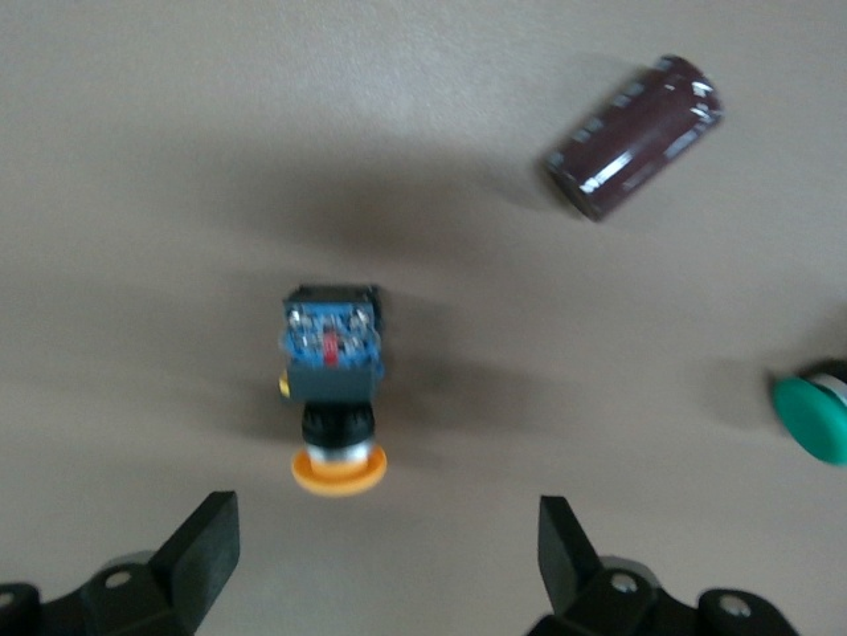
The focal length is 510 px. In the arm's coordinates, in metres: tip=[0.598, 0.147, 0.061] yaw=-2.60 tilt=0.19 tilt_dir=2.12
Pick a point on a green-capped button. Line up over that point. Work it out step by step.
Green-capped button: at (813, 414)
Going straight down, the gripper lands at: (400, 410)
Gap right in the image ≈ 0.168 m
Gap up in the image ≈ 0.006 m
Image right, in the arm's axes = (cos(yaw), sin(yaw)) = (cos(-2.60), sin(-2.60)) = (-0.857, -0.516)
Image up, in the arm's axes = (-sin(yaw), cos(yaw)) = (0.516, -0.857)
Move = gap right · image right + gap up · image up = 0.168 · (-0.857, -0.516) + 0.006 · (0.516, -0.857) = (-0.141, -0.092) m
Goal = tip + move = (0.598, 0.147) + (-0.141, -0.092) = (0.457, 0.055) m
Length of the move = √((-0.141)² + (-0.092)²) = 0.168 m
Lined up already (within 0.02 m)? 0.168 ≥ 0.02, so no
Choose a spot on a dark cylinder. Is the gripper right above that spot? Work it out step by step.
Dark cylinder: at (666, 106)
Going straight down, the gripper lands at: (400, 410)
Gap right in the image ≈ 0.091 m
Gap up in the image ≈ 0.122 m
Image right, in the arm's axes = (cos(yaw), sin(yaw)) = (cos(-2.60), sin(-2.60)) = (-0.857, -0.516)
Image up, in the arm's axes = (-sin(yaw), cos(yaw)) = (0.516, -0.857)
Move = gap right · image right + gap up · image up = 0.091 · (-0.857, -0.516) + 0.122 · (0.516, -0.857) = (-0.015, -0.152) m
Goal = tip + move = (0.598, 0.147) + (-0.015, -0.152) = (0.583, -0.005) m
Length of the move = √((-0.015)² + (-0.152)²) = 0.153 m
Lined up (within 0.02 m)? 0.153 ≥ 0.02, so no
